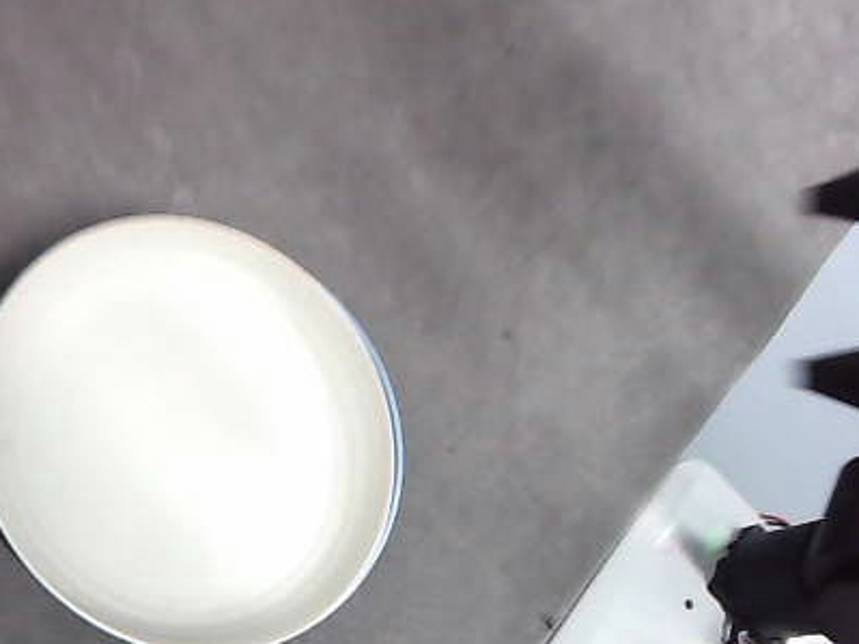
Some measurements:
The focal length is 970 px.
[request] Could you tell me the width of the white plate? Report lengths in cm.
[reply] 20.9 centimeters
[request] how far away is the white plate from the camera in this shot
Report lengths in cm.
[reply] 46.4 centimeters
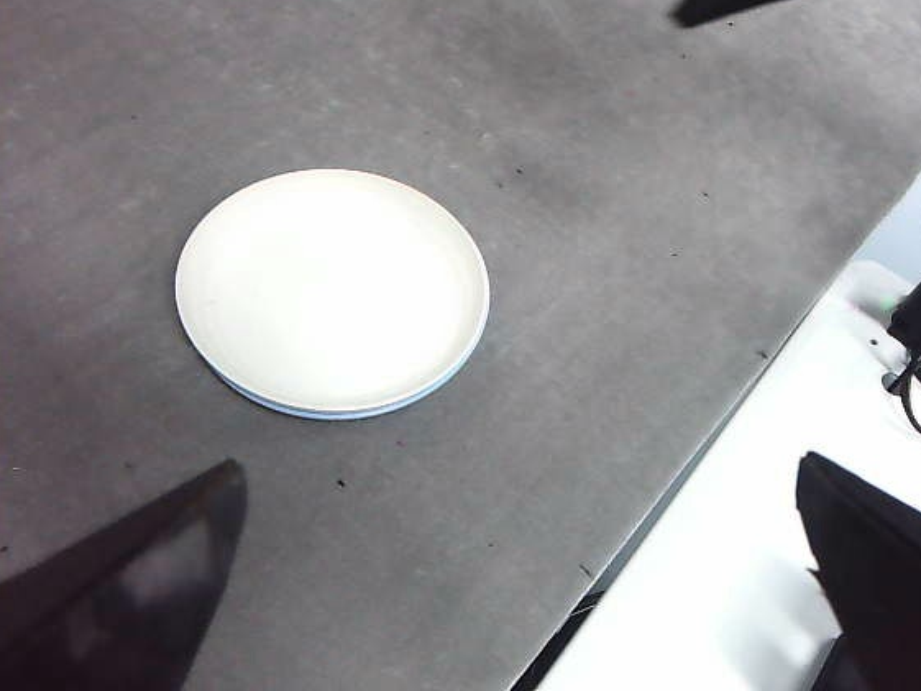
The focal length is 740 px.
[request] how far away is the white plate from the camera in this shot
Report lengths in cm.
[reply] 52.9 centimeters
